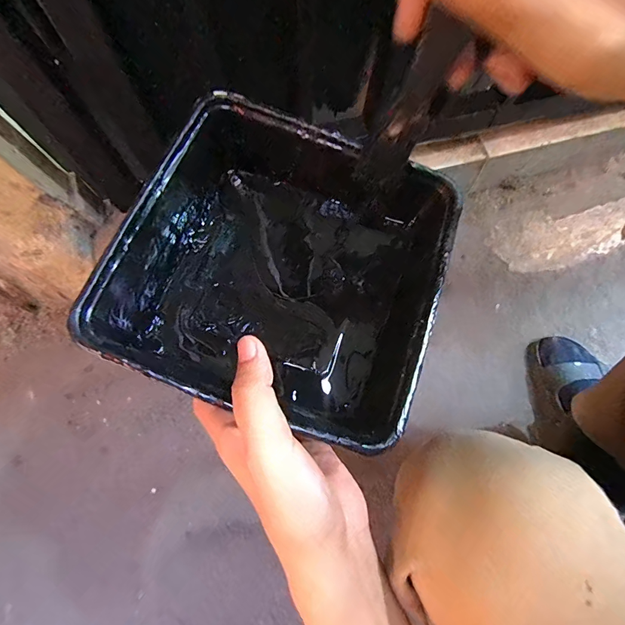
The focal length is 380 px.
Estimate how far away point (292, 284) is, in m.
0.22
